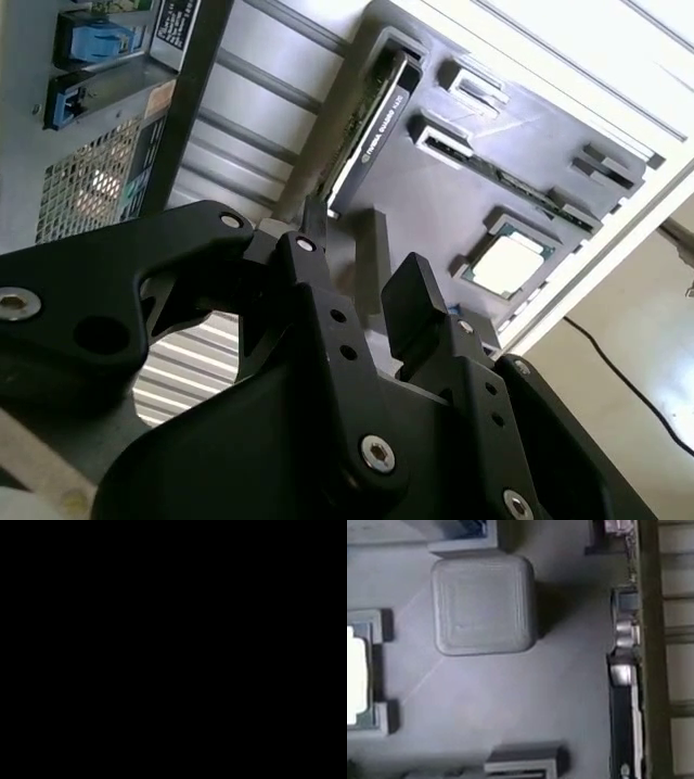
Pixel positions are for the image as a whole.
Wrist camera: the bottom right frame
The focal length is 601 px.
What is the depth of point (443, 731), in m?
0.311
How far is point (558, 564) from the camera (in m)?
0.311
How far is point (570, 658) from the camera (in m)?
0.311
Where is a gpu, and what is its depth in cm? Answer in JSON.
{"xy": [628, 699], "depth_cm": 23.8}
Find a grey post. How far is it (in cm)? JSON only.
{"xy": [484, 603], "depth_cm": 17.4}
